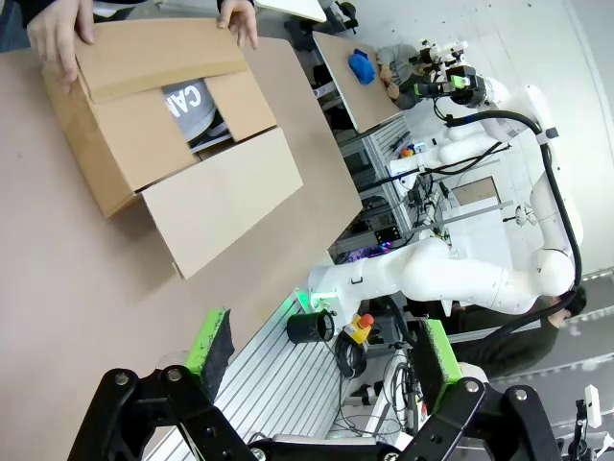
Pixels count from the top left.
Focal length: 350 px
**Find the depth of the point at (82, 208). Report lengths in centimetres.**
40.7 centimetres.

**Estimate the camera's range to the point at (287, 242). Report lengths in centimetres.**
75.7 centimetres.

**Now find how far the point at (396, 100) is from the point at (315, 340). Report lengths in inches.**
79.1 inches.

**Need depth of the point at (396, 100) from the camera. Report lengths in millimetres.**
2328 millimetres.

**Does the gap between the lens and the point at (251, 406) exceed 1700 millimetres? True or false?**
False.

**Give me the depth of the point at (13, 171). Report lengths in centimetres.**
32.8 centimetres.

